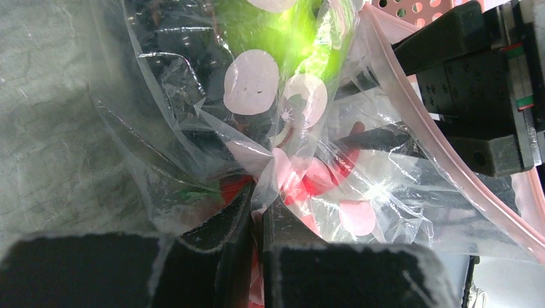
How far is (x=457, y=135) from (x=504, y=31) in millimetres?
53

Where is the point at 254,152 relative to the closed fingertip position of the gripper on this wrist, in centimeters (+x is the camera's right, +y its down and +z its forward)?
(-0.2, -1.9, -1.8)

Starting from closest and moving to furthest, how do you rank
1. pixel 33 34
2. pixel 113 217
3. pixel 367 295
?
1. pixel 367 295
2. pixel 33 34
3. pixel 113 217

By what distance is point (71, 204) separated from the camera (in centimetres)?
11.8

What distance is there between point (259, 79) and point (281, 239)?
77 mm

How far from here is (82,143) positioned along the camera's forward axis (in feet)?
0.396

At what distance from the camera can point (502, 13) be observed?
0.125 meters

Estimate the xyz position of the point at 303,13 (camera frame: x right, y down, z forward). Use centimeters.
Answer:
(1.5, -6.8, 13.1)

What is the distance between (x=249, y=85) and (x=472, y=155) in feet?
0.403

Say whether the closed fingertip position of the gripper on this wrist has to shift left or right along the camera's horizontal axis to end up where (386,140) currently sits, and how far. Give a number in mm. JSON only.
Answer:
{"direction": "right", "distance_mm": 81}

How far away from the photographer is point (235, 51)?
0.125m

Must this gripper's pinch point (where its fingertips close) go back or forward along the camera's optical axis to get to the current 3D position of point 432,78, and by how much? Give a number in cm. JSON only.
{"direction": "forward", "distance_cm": 2.5}

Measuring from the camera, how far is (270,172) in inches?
5.31

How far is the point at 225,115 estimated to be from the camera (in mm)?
128

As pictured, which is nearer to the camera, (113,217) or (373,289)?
(373,289)

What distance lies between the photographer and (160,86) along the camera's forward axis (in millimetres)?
129

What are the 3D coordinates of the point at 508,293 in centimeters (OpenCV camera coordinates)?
(65.3, 38.1, 75.9)

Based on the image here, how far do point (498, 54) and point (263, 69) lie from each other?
109 millimetres

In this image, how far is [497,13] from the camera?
0.126 m

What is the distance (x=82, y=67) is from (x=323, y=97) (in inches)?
4.39

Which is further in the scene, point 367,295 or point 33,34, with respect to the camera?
point 33,34

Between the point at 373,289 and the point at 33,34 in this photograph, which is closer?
the point at 373,289

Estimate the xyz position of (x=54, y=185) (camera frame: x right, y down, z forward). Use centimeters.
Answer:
(-9.0, 1.2, 11.4)

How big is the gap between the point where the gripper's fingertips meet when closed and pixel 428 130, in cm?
10.3

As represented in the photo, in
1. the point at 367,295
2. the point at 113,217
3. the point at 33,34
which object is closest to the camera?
the point at 367,295

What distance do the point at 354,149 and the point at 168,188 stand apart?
0.115 metres

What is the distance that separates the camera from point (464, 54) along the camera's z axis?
0.144 m
